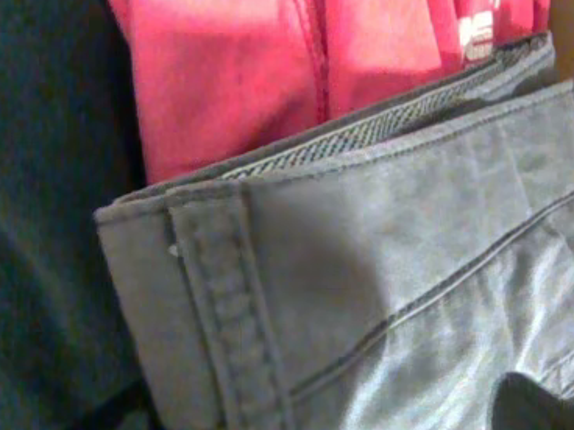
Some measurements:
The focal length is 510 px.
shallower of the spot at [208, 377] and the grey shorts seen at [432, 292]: The spot at [208, 377].
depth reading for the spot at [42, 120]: 11.1 cm.
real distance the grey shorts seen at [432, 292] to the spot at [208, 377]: 5.3 cm.
